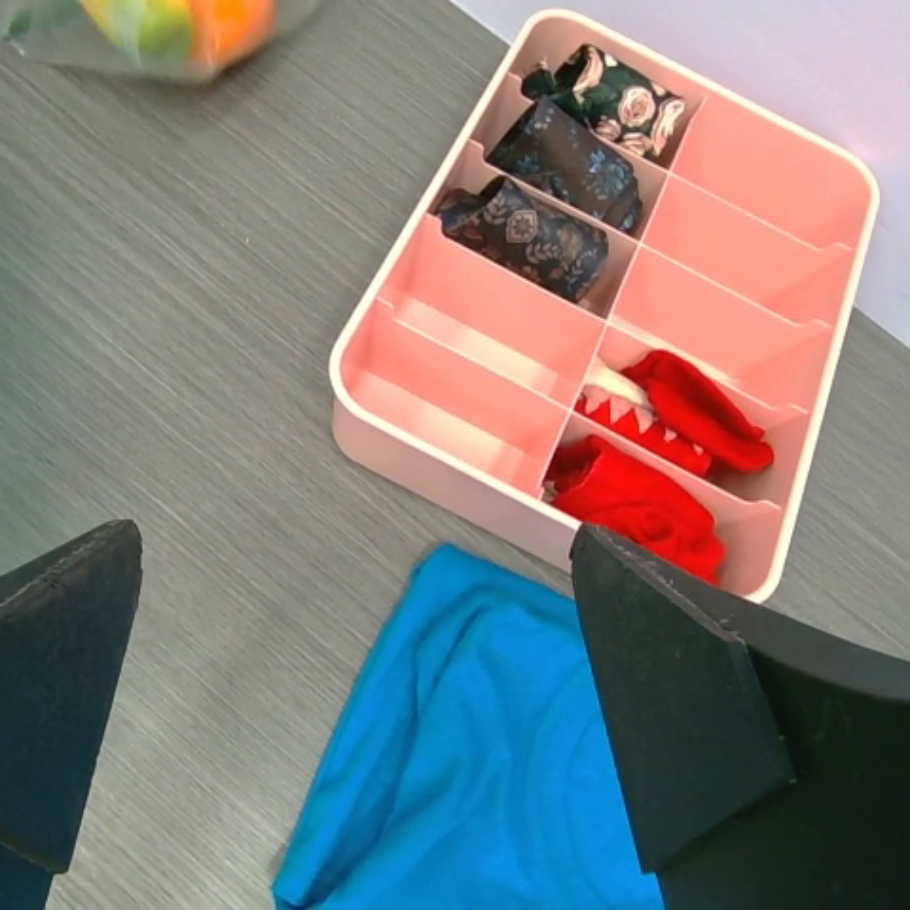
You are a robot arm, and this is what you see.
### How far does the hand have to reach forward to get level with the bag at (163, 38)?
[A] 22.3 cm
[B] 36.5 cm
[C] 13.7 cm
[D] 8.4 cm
[B]

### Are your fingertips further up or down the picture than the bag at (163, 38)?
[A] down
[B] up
[A]

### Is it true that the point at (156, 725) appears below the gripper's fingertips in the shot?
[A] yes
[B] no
[A]

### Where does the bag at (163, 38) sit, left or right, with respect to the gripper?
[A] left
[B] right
[A]

